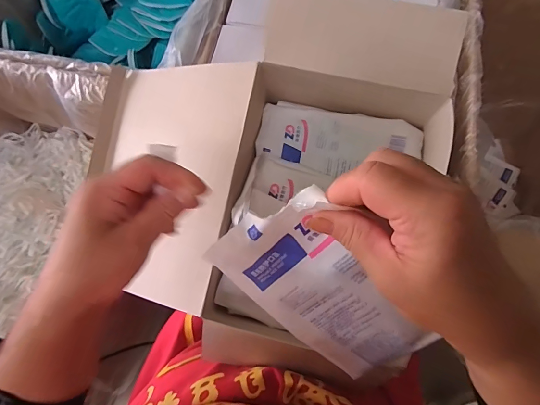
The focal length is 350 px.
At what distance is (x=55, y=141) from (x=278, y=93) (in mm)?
631

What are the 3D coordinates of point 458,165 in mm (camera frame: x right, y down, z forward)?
(303, -59, 560)

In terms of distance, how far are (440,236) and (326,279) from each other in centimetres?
10.1

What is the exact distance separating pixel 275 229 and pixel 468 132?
1.598 feet

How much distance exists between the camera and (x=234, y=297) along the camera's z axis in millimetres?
371

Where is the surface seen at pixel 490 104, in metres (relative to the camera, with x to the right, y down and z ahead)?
(0.638, -0.282, 1.012)

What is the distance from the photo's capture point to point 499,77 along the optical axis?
0.913 meters

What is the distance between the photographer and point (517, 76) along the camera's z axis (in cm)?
91.6

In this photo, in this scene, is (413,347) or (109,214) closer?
(109,214)

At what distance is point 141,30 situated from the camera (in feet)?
2.815

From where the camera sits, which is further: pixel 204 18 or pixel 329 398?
pixel 204 18

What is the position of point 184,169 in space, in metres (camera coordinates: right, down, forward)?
(-0.062, -0.024, 0.256)

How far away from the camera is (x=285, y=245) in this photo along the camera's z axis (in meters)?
0.247

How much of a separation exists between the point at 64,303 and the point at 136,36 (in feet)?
2.623

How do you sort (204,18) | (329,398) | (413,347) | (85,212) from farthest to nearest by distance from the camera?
(204,18)
(329,398)
(413,347)
(85,212)

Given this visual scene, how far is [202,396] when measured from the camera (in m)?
0.326

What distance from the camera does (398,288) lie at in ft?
0.599

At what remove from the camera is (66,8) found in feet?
2.844

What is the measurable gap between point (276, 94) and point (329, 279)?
0.256m

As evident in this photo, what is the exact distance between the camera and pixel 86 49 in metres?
0.891

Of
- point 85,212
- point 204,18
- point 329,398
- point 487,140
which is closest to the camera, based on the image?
point 85,212

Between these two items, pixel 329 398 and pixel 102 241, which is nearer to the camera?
pixel 102 241

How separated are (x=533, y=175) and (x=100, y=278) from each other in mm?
1237
